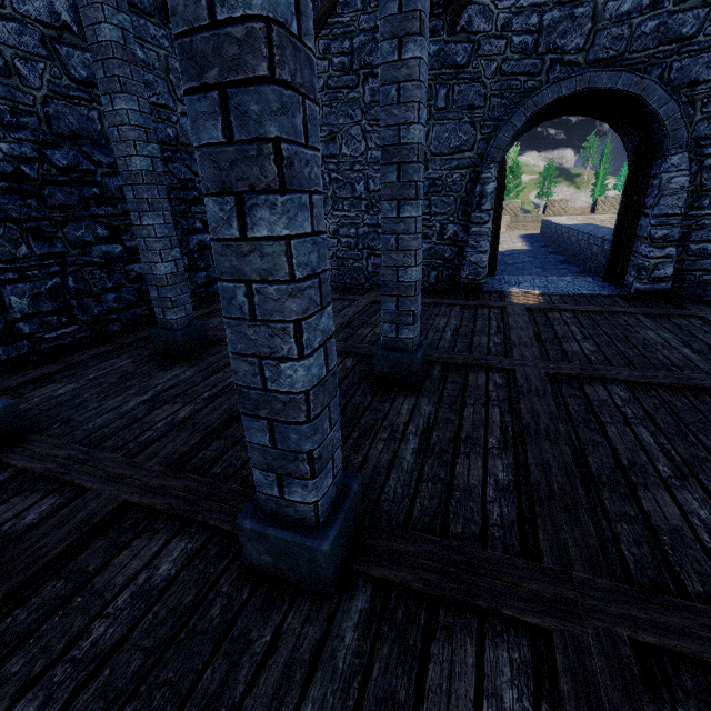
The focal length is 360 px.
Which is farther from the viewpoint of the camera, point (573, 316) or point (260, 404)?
point (573, 316)

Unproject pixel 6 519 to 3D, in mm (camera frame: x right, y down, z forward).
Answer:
(-2374, 1114, 2416)

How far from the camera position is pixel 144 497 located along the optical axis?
2.51m

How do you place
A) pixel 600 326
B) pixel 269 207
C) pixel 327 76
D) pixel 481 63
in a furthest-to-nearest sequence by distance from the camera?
pixel 327 76
pixel 481 63
pixel 600 326
pixel 269 207

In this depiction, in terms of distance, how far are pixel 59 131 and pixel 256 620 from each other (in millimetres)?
7327

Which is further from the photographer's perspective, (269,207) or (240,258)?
(240,258)

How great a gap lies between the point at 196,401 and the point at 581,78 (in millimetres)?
8186

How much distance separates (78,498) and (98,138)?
634cm

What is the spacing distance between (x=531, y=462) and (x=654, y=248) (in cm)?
647

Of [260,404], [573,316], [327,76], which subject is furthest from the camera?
[327,76]

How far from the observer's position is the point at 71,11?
5.51 metres

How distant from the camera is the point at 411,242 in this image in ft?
11.4

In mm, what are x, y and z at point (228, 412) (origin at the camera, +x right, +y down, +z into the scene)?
(-1264, 568, 3531)

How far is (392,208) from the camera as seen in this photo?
3.41m

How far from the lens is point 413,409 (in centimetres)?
353

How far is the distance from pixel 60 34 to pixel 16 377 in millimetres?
5217

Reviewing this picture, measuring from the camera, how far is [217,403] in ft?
12.2

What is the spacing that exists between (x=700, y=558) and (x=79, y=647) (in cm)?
323

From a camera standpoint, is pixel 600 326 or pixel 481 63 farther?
pixel 481 63

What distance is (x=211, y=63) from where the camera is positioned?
3.63ft

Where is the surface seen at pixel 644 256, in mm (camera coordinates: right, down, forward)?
(5543, -1904, 6809)

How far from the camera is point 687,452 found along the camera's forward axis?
9.12 ft

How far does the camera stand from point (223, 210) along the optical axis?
4.21ft
